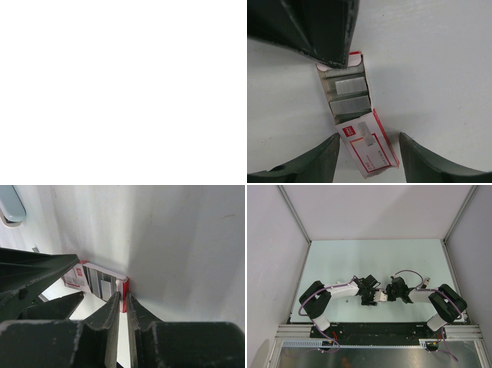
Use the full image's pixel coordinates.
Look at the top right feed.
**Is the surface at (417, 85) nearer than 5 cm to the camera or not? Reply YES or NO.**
NO.

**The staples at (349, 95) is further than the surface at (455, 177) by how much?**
Roughly 7.0 cm.

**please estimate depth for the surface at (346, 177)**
Roughly 17.6 cm.

